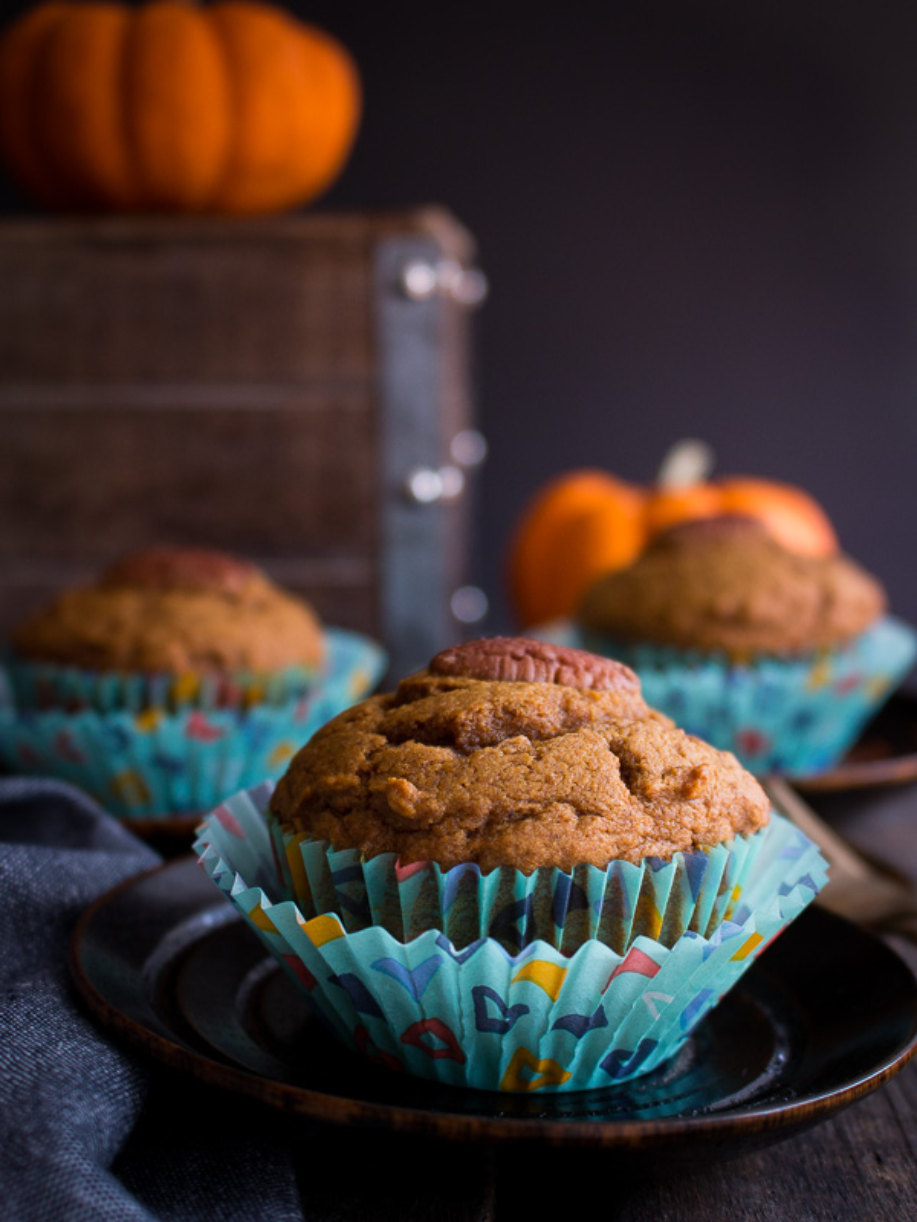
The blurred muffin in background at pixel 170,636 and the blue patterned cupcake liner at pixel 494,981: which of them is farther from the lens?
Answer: The blurred muffin in background.
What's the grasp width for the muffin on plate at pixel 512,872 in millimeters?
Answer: 86 mm.
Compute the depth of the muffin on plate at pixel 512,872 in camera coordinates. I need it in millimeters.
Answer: 257 mm.
